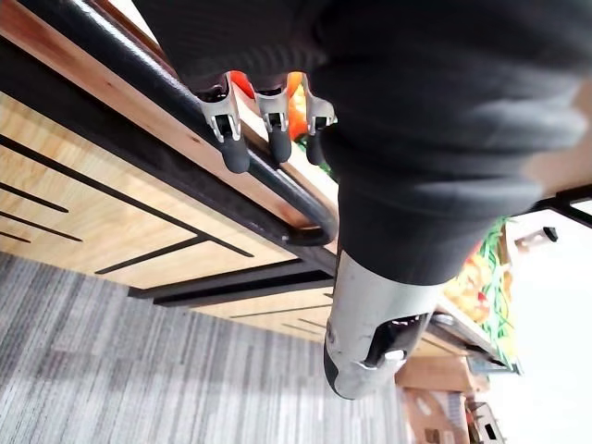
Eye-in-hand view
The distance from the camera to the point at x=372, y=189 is 7 centimeters.
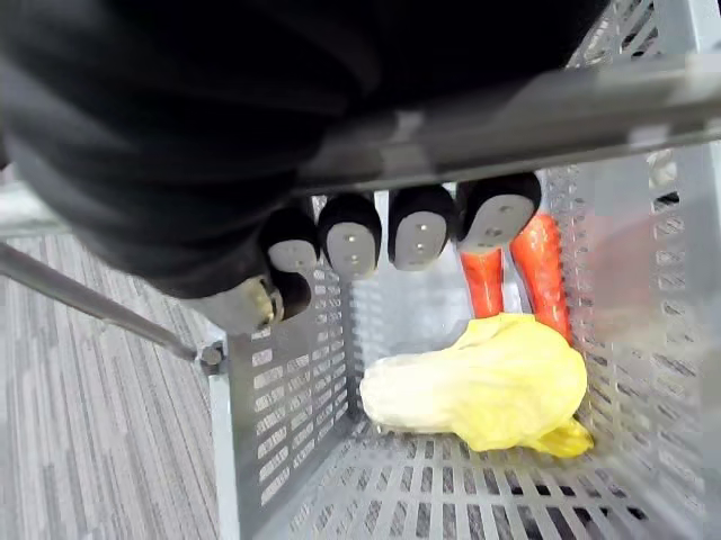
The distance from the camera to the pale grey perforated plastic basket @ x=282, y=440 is 23 centimeters.
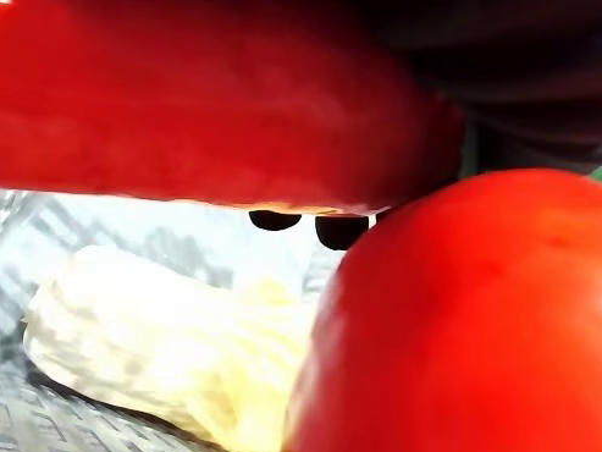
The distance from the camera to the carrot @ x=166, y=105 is 6 centimeters.
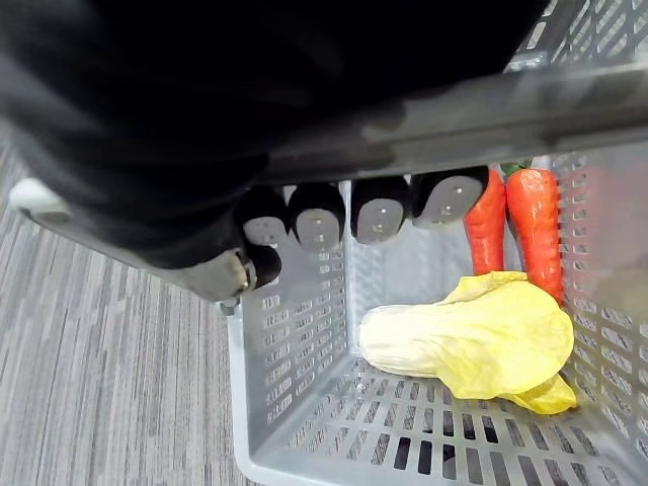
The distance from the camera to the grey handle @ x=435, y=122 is 6 centimeters.
